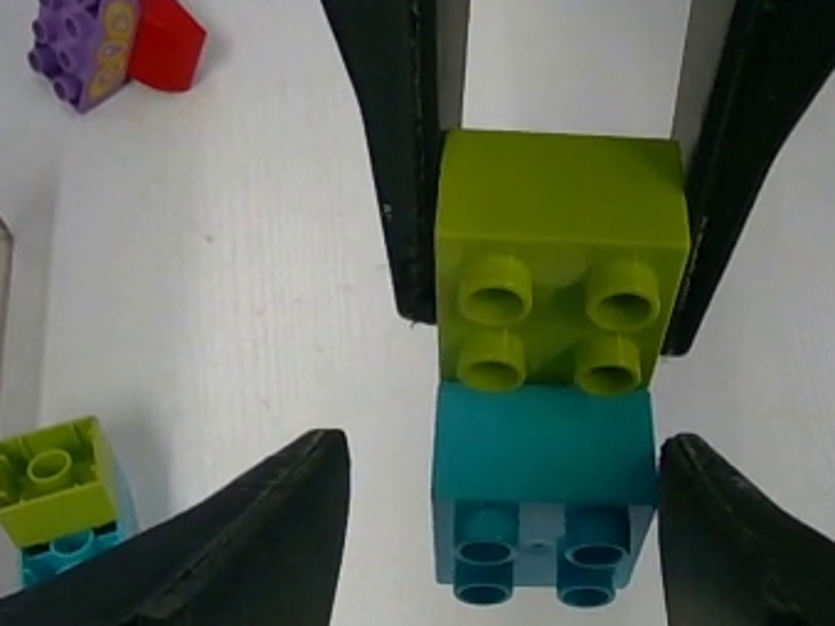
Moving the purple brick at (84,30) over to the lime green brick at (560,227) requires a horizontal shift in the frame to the right.
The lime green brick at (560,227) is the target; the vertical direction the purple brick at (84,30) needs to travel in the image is down.
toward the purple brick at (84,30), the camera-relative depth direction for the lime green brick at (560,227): farther
